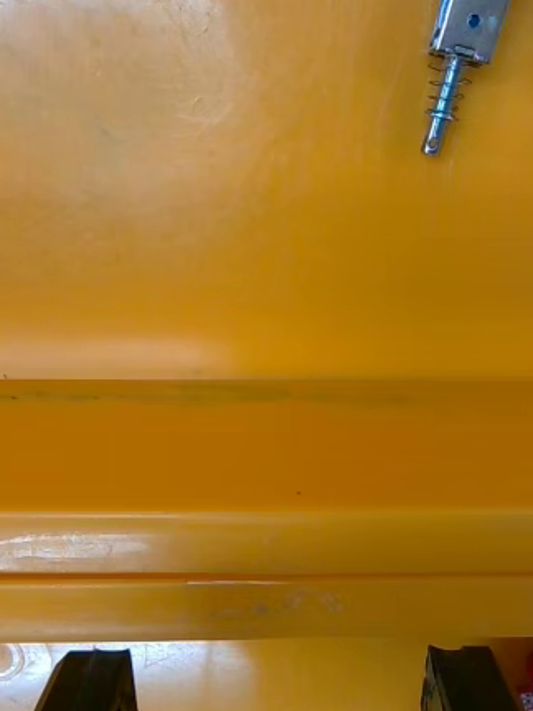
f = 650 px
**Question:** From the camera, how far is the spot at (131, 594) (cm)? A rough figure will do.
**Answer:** 13 cm.

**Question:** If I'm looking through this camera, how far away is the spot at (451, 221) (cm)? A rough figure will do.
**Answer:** 17 cm.

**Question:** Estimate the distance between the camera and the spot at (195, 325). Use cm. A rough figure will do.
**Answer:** 18 cm.

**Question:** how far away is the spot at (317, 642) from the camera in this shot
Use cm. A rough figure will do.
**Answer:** 21 cm.

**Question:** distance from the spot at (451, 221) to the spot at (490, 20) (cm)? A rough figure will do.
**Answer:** 5 cm.

